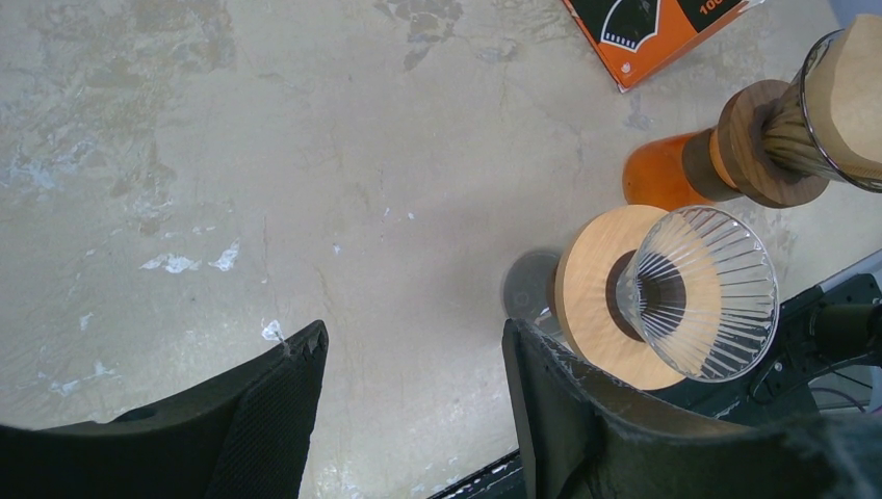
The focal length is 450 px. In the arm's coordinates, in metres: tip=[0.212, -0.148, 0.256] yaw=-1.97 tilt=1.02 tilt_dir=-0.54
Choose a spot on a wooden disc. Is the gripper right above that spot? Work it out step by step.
Wooden disc: at (611, 236)
Where the gripper would land: (370, 330)
Gap right in the image ≈ 0.141 m
Gap up in the image ≈ 0.060 m
Image right, in the arm's axes = (cos(yaw), sin(yaw)) = (cos(-1.97), sin(-1.97)) = (-0.389, -0.921)
Image up, in the arm's axes = (-sin(yaw), cos(yaw)) = (0.921, -0.389)
Move = gap right × image right + gap up × image up = 0.141 × (-0.389, -0.921) + 0.060 × (0.921, -0.389) = (0.000, -0.153) m
New position = tip + move = (0.212, -0.148) + (0.000, -0.153) = (0.212, -0.301) m
Length of the move = √(0.000² + (-0.153)²) = 0.153 m
Lined up (within 0.02 m)? 0.153 ≥ 0.02, so no
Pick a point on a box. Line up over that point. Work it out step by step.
Box: at (641, 31)
Where the gripper would land: (370, 330)
Gap right in the image ≈ 0.240 m
Gap up in the image ≈ 0.282 m
Image right, in the arm's axes = (cos(yaw), sin(yaw)) = (cos(-1.97), sin(-1.97)) = (-0.389, -0.921)
Image up, in the arm's axes = (-sin(yaw), cos(yaw)) = (0.921, -0.389)
Move = gap right × image right + gap up × image up = 0.240 × (-0.389, -0.921) + 0.282 × (0.921, -0.389) = (0.166, -0.331) m
New position = tip + move = (0.212, -0.148) + (0.166, -0.331) = (0.378, -0.479) m
Length of the move = √(0.166² + (-0.331)²) = 0.370 m
Lined up before moving (within 0.02 m)? 0.370 ≥ 0.02, so no
